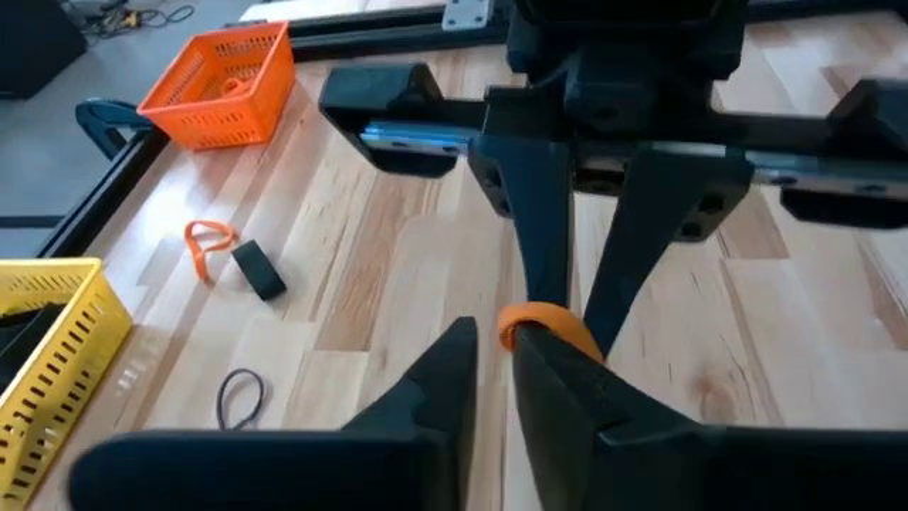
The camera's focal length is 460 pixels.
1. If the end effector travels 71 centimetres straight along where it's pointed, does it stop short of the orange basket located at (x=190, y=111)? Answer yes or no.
no
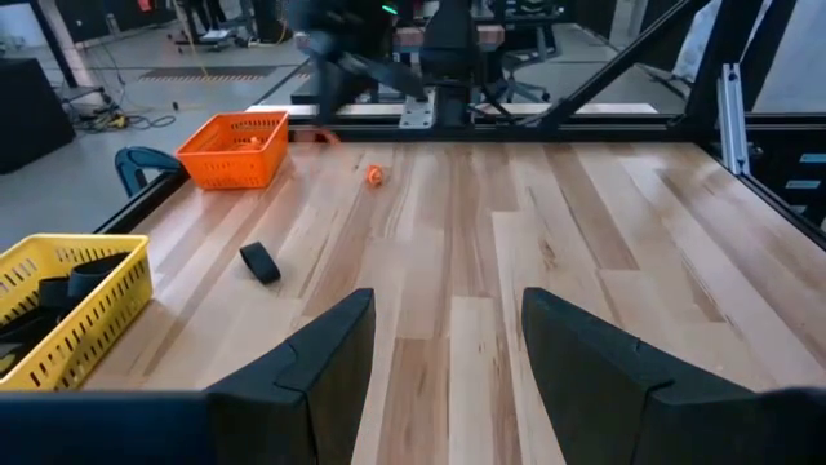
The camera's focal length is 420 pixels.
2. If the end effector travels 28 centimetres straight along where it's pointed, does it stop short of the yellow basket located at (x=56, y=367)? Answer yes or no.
no
